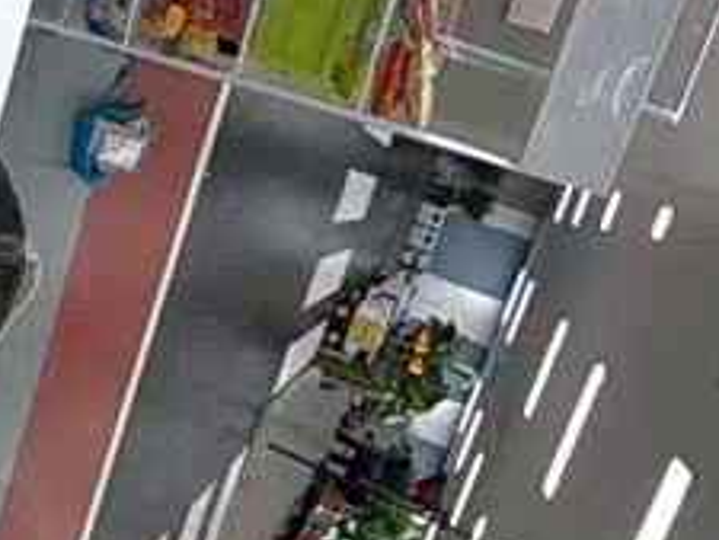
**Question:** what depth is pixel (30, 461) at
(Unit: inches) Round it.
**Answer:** Around 102 in.

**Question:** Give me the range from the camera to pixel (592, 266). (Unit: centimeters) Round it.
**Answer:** Somewhere near 837 cm.

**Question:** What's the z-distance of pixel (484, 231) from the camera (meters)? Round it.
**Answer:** Approximately 13.79 m.

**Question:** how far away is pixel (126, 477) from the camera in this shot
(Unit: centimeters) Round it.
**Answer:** Around 365 cm.

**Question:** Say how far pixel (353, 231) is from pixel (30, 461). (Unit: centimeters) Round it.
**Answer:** I get 581 cm.

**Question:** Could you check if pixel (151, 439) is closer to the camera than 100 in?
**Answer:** No

